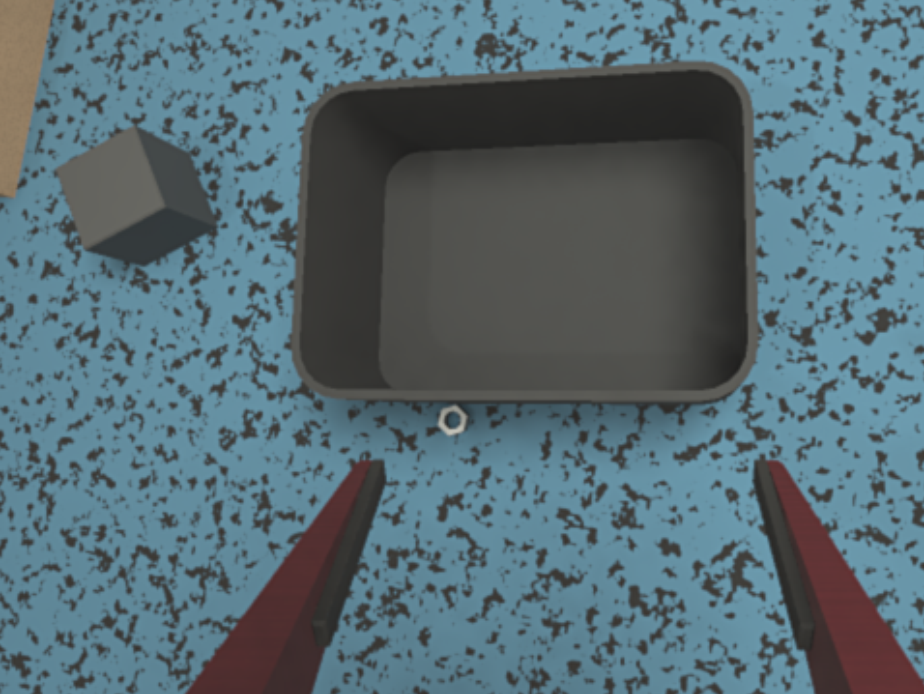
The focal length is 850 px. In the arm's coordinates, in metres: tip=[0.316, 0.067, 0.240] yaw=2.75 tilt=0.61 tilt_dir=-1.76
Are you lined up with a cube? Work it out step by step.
Cube: at (136, 198)
Going straight down, the gripper lands at: (639, 444)
Offset right in the image ≈ -0.177 m
Offset up in the image ≈ 0.086 m
Image right, in the arm's axes = (cos(yaw), sin(yaw)) = (cos(2.75), sin(2.75)) = (-0.924, 0.382)
Image up, in the arm's axes = (-sin(yaw), cos(yaw)) = (-0.382, -0.924)
Move = offset right × image right + offset up × image up = -0.177 × (-0.924, 0.382) + 0.086 × (-0.382, -0.924) = (0.131, -0.147) m
Target = tip + move = (0.316, 0.067) + (0.131, -0.147) = (0.447, -0.080) m
Distance to move = √(0.131² + (-0.147)²) = 0.197 m
Lined up (within 0.02 m)? 0.197 ≥ 0.02, so no
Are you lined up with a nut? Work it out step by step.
Nut: at (445, 420)
Going straight down, the gripper lands at: (639, 444)
Offset right in the image ≈ -0.070 m
Offset up in the image ≈ 0.008 m
Image right, in the arm's axes = (cos(yaw), sin(yaw)) = (cos(2.75), sin(2.75)) = (-0.924, 0.382)
Image up, in the arm's axes = (-sin(yaw), cos(yaw)) = (-0.382, -0.924)
Move = offset right × image right + offset up × image up = -0.070 × (-0.924, 0.382) + 0.008 × (-0.382, -0.924) = (0.062, -0.034) m
Target = tip + move = (0.316, 0.067) + (0.062, -0.034) = (0.378, 0.033) m
Distance to move = √(0.062² + (-0.034)²) = 0.071 m
Lined up (within 0.02 m)? 0.071 ≥ 0.02, so no
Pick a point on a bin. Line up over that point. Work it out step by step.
Bin: at (528, 238)
Going straight down, the gripper lands at: (639, 444)
Offset right in the image ≈ -0.040 m
Offset up in the image ≈ 0.073 m
Image right, in the arm's axes = (cos(yaw), sin(yaw)) = (cos(2.75), sin(2.75)) = (-0.924, 0.382)
Image up, in the arm's axes = (-sin(yaw), cos(yaw)) = (-0.382, -0.924)
Move = offset right × image right + offset up × image up = -0.040 × (-0.924, 0.382) + 0.073 × (-0.382, -0.924) = (0.009, -0.083) m
Target = tip + move = (0.316, 0.067) + (0.009, -0.083) = (0.325, -0.016) m
Distance to move = √(0.009² + (-0.083)²) = 0.083 m
Lined up already (within 0.02 m)? 0.083 ≥ 0.02, so no
